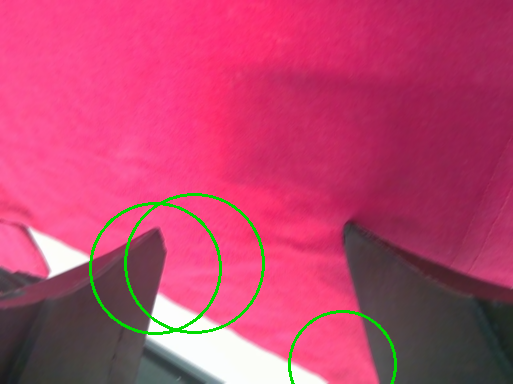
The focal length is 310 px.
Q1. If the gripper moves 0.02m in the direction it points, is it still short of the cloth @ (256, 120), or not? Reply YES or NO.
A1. YES

